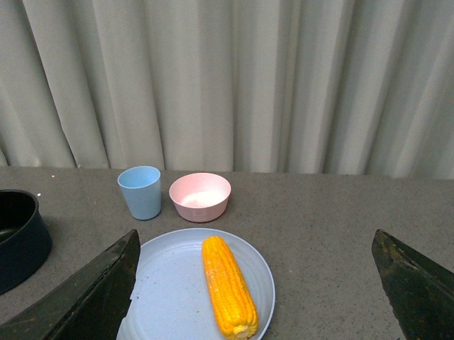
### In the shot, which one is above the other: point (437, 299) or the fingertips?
the fingertips

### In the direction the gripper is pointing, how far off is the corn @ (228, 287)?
0.158 m

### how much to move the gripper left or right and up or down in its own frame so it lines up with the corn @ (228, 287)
left by 0.007 m; down by 0.230 m

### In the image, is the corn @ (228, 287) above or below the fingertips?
below

